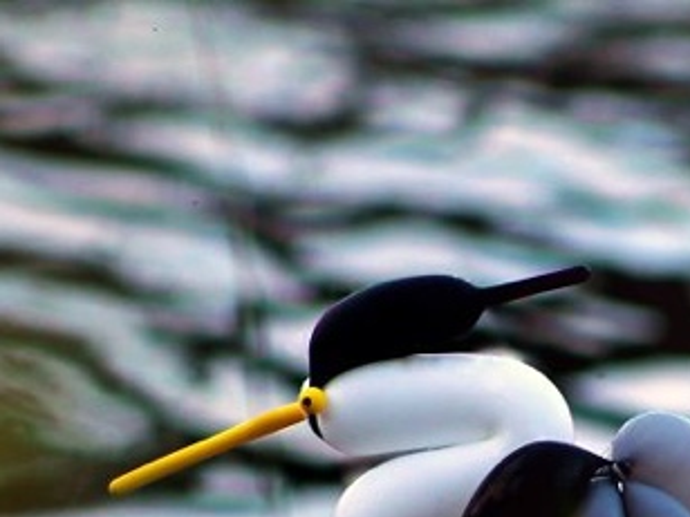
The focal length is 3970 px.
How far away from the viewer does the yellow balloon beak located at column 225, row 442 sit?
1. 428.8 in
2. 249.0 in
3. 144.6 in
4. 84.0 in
4. 84.0 in
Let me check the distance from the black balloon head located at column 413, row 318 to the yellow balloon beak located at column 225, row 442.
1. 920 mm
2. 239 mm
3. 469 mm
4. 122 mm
4. 122 mm
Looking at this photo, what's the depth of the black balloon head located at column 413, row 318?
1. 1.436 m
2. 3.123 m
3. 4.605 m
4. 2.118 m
4. 2.118 m
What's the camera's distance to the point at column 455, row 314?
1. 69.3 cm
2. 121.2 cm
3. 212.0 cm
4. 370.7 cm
3. 212.0 cm
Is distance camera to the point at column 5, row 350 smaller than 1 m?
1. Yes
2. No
2. No
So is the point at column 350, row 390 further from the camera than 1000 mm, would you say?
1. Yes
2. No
1. Yes
